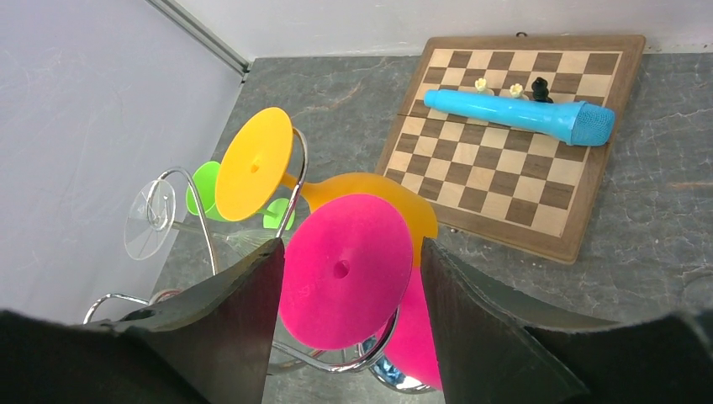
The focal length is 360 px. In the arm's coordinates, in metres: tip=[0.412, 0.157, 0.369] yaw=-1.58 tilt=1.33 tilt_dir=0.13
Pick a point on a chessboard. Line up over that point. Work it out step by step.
Chessboard: at (509, 183)
Where the gripper would land: (370, 254)
Offset right in the image ≈ 0.041 m
Offset up in the image ≈ 0.160 m
Image right, in the arm's axes = (cos(yaw), sin(yaw)) = (cos(-1.58), sin(-1.58)) = (-0.009, -1.000)
Image up, in the arm's axes = (-sin(yaw), cos(yaw)) = (1.000, -0.009)
Move = offset right * image right + offset up * image up = 0.041 * (-0.009, -1.000) + 0.160 * (1.000, -0.009) = (0.160, -0.042) m
Target = tip + move = (0.412, 0.157) + (0.160, -0.042) = (0.572, 0.115) m
Length of the move = sqrt(0.160^2 + (-0.042)^2) = 0.165 m
Lined up already (within 0.02 m)? 0.165 >= 0.02, so no
